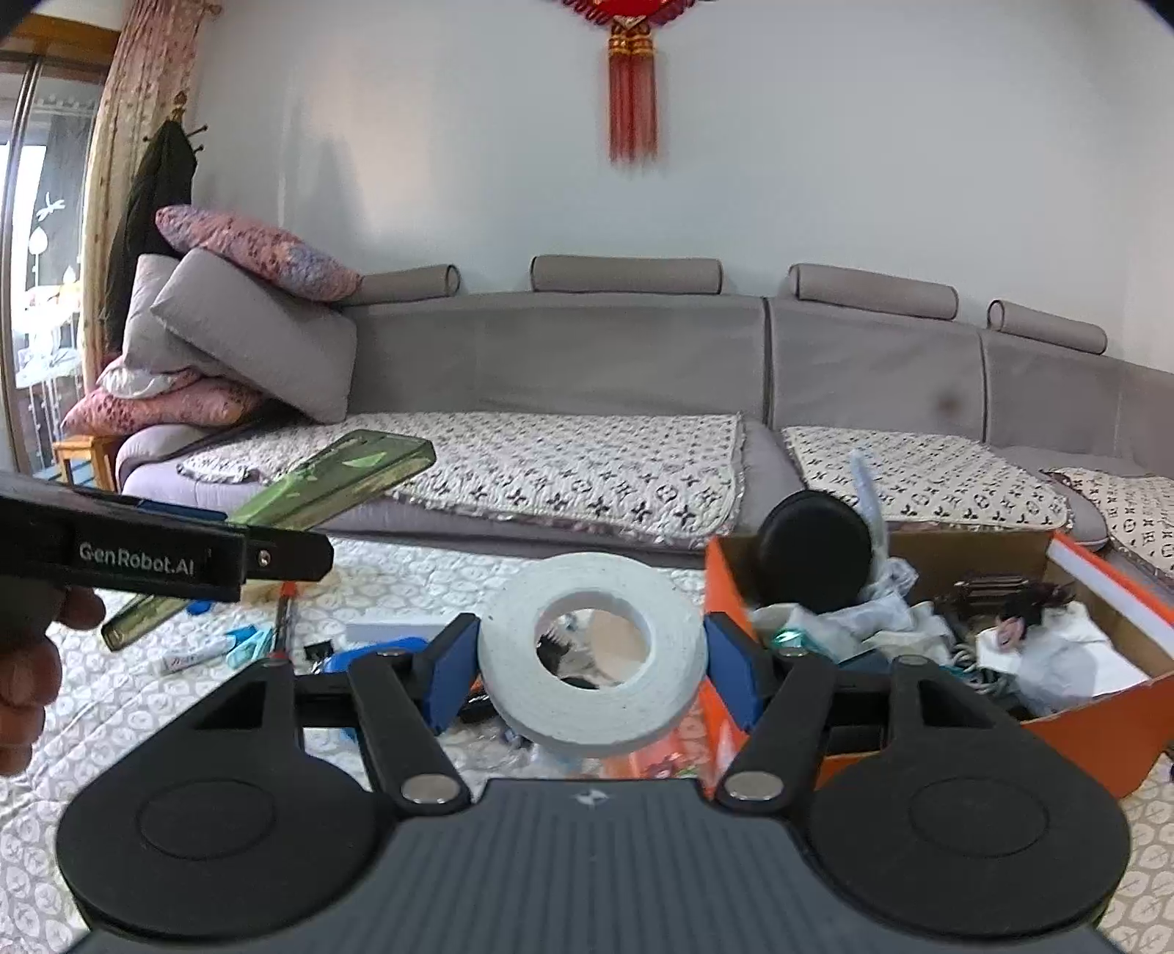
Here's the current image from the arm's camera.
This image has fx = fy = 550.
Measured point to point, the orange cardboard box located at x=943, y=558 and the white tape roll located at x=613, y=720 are 22.8cm apart.
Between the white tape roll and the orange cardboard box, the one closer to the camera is the white tape roll.
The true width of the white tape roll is 4.4cm.
